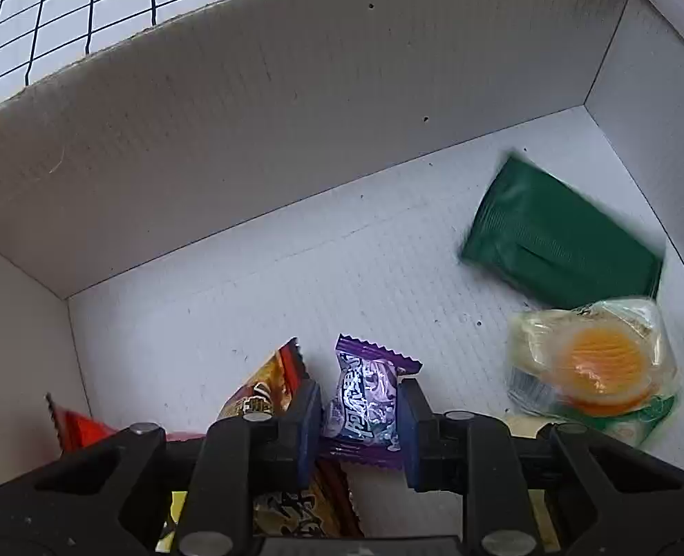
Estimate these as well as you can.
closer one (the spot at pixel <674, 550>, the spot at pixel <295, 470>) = The spot at pixel <674, 550>
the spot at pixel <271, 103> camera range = 17 centimeters
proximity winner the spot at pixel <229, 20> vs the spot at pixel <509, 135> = The spot at pixel <229, 20>
